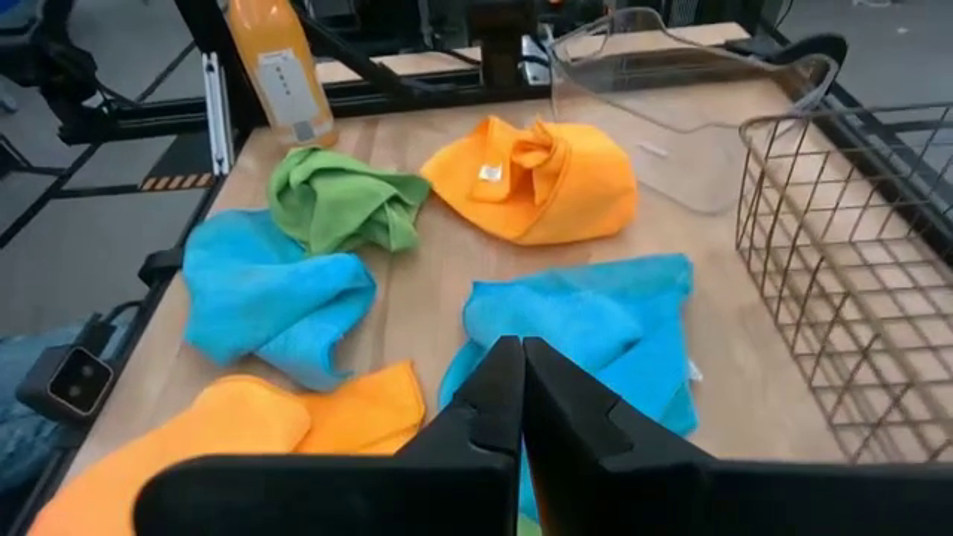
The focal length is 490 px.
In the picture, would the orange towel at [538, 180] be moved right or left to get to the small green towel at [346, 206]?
left
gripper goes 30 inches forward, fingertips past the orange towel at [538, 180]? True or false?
true
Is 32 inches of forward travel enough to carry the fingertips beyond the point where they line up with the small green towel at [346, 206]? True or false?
true
